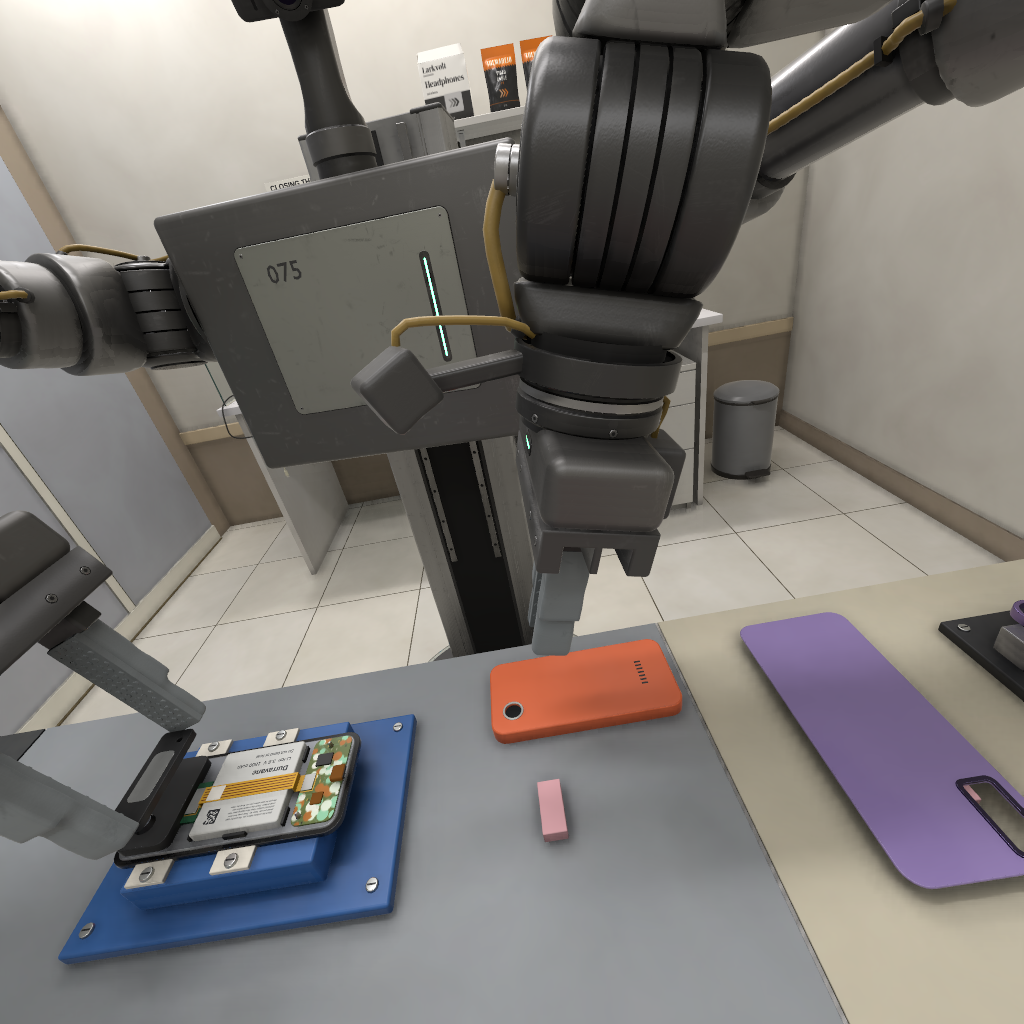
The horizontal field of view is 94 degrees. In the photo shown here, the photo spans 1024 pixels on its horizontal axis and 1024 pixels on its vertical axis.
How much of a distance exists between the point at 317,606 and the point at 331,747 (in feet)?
5.484

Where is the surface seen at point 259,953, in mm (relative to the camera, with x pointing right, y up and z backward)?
(-123, -215, -230)

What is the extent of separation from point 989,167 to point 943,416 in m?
0.683

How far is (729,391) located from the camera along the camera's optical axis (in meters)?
1.971

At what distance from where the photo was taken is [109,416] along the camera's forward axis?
6.285ft

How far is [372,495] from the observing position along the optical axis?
2.532 metres

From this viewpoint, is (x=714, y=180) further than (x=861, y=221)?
No

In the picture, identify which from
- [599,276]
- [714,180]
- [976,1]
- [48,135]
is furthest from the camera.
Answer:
[48,135]

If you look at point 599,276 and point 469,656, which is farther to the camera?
point 469,656

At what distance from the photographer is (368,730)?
1.048 ft

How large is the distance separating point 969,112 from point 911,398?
79.6 cm

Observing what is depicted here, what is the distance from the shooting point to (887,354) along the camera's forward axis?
1721 millimetres

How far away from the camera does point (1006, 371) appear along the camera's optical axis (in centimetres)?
132.7

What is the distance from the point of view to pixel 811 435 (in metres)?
2.225

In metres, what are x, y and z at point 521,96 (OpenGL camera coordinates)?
(0.036, 1.554, -1.773)

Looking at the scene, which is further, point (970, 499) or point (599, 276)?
point (970, 499)

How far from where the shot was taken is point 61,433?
169.8 cm

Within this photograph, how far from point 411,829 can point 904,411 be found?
210.8 centimetres

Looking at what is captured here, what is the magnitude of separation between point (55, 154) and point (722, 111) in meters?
2.695

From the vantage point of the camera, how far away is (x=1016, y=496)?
1361mm

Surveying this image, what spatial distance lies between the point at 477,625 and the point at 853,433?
1.879 meters

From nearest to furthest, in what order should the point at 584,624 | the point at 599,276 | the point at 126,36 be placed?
1. the point at 599,276
2. the point at 584,624
3. the point at 126,36

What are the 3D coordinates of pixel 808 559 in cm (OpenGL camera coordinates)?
(98.3, -15.7, -157.1)
